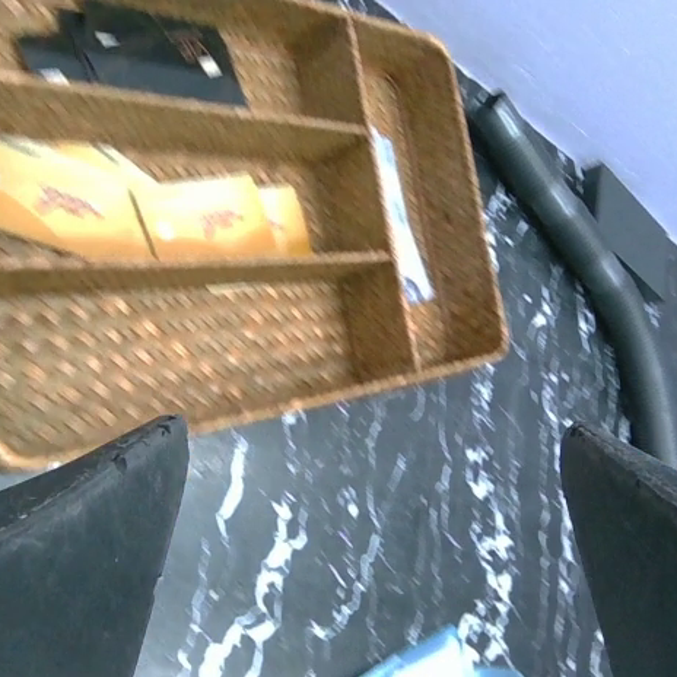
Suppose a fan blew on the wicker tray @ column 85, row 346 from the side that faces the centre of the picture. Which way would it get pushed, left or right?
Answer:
Left
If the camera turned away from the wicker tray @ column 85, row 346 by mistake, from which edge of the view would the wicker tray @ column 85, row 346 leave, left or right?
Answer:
Left
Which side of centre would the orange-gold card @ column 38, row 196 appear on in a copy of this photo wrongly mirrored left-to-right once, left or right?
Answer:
Right
